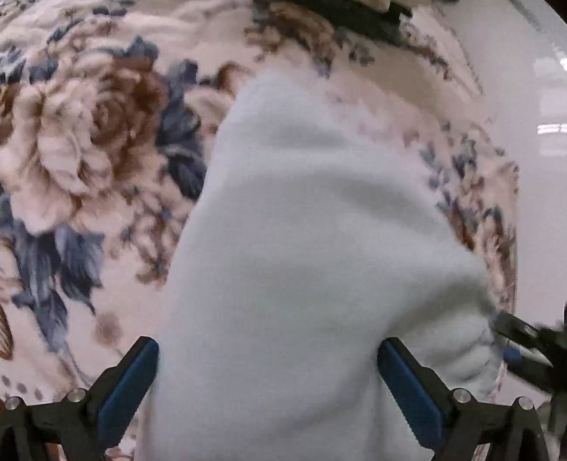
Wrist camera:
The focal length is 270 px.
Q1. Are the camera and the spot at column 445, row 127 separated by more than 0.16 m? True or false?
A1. true

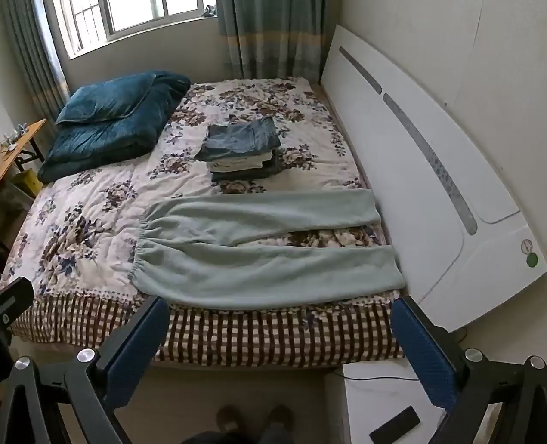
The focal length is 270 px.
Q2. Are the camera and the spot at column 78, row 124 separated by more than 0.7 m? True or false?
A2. true

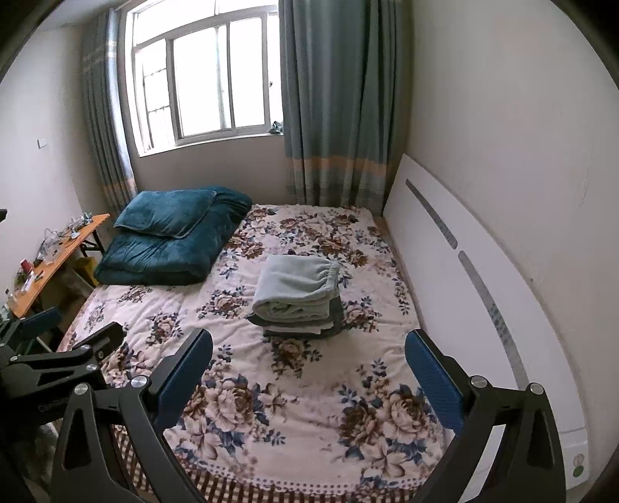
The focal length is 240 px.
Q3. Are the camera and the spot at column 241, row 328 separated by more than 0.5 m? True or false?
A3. true

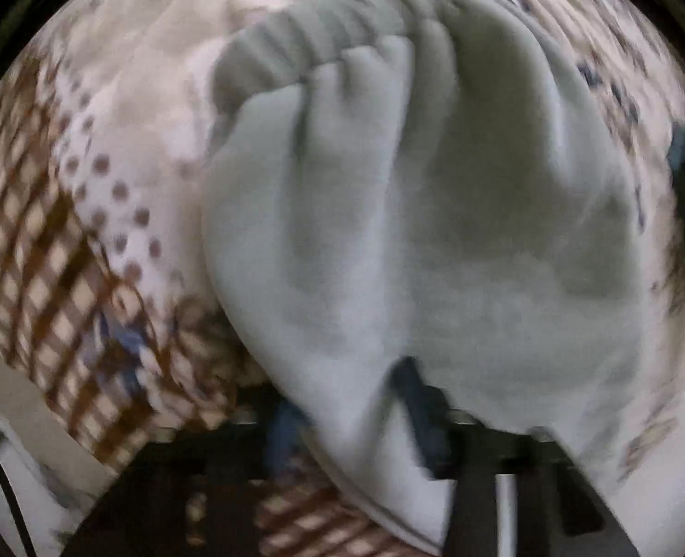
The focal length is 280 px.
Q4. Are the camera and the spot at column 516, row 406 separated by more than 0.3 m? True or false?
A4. false

